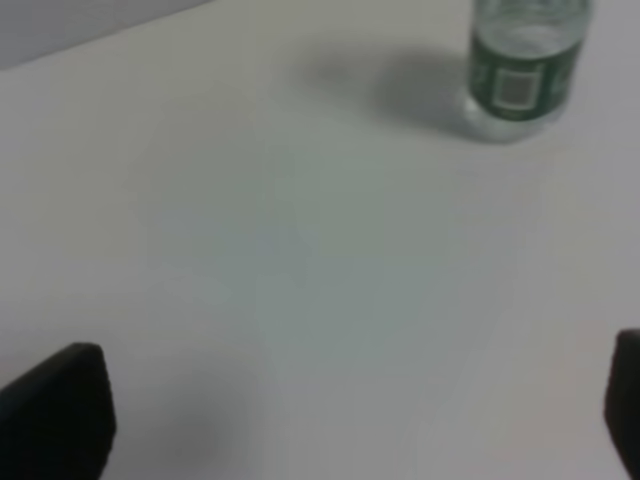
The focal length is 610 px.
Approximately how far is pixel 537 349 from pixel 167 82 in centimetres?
28.2

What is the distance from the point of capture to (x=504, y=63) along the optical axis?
284mm

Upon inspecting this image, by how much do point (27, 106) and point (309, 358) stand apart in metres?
0.27

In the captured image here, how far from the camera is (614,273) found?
0.937 ft

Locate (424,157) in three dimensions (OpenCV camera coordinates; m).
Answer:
(0.058, -0.044, 0.337)

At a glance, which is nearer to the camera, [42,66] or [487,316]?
[487,316]

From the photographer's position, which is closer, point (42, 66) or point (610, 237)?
point (610, 237)

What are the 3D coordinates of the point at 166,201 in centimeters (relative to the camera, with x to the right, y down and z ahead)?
(-8.9, -2.0, 35.5)

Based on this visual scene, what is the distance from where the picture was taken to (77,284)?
338 millimetres

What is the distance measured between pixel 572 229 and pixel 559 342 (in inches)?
2.33

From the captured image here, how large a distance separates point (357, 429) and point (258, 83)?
224 mm

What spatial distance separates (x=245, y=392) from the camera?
0.29 metres

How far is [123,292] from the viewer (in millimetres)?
330

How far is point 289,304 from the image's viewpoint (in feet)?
1.01

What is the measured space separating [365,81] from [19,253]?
0.23 metres

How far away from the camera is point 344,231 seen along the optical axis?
32.4 centimetres

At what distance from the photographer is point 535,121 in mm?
316

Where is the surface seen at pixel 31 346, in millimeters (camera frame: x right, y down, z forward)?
(-152, 58, 324)

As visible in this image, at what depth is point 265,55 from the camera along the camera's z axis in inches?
15.73

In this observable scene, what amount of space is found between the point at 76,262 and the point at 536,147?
0.26 m
